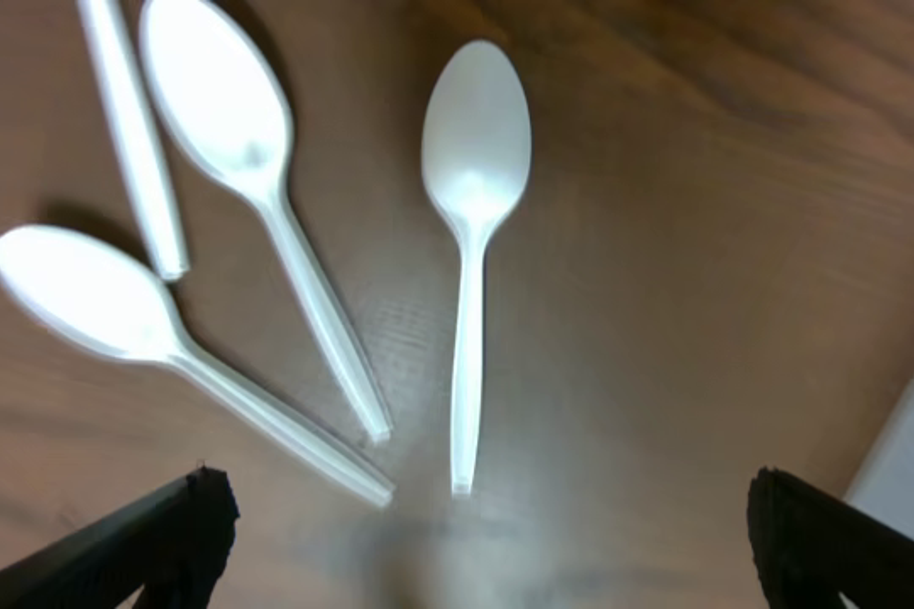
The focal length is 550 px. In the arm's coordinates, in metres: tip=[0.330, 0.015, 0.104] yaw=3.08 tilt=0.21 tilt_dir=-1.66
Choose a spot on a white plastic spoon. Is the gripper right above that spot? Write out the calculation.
White plastic spoon: at (215, 92)
Where the gripper would land: (480, 319)
Offset right in the image ~ -0.088 m
Offset up in the image ~ 0.080 m
Image right, in the arm's axes = (cos(yaw), sin(yaw)) = (cos(3.08), sin(3.08)) = (-0.998, 0.062)
Image up, in the arm's axes = (-sin(yaw), cos(yaw)) = (-0.062, -0.998)
Move = offset right * image right + offset up * image up = -0.088 * (-0.998, 0.062) + 0.080 * (-0.062, -0.998) = (0.083, -0.085) m
New position = tip + move = (0.330, 0.015) + (0.083, -0.085) = (0.413, -0.070) m
Distance to move = sqrt(0.083**2 + (-0.085)**2) = 0.119 m
Lined up (within 0.02 m)? 0.119 >= 0.02, so no
